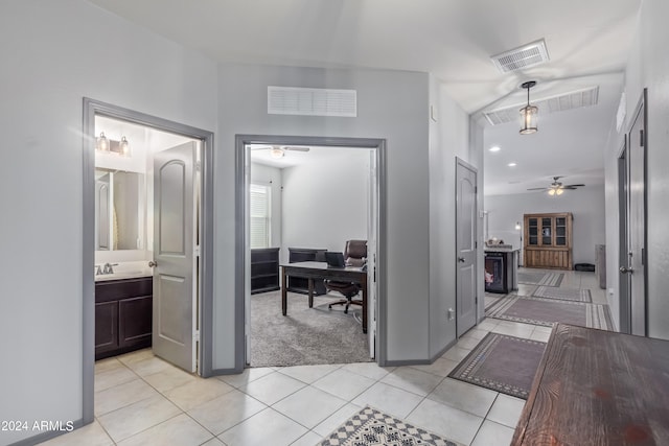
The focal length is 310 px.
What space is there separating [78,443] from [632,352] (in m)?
2.82

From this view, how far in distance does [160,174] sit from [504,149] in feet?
18.4

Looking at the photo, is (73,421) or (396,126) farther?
(396,126)

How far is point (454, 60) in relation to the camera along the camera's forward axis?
8.92 feet

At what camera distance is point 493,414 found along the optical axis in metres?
2.19

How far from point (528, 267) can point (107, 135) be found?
486 inches

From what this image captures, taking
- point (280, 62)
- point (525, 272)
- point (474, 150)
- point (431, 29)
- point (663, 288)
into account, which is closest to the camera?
point (663, 288)

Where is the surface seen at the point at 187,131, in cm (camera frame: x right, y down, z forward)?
(-120, -75, 257)

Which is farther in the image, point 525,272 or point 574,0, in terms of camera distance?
point 525,272

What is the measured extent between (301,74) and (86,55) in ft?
5.15

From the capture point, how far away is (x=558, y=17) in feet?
7.04

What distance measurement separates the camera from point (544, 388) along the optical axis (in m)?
0.88

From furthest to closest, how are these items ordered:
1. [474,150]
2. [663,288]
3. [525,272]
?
[525,272]
[474,150]
[663,288]

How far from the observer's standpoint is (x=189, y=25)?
89.8 inches

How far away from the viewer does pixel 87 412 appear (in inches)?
80.4

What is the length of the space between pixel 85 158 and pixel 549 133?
19.1 ft

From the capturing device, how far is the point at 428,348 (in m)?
2.97

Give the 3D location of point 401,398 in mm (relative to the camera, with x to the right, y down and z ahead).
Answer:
(510, 1328, 2371)

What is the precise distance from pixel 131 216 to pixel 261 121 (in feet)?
7.03

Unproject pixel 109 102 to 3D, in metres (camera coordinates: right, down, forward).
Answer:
(-1.54, -0.82, 2.15)

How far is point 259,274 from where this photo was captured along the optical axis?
6.38 m

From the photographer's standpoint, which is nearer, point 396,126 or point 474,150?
point 396,126

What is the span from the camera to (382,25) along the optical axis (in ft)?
7.41
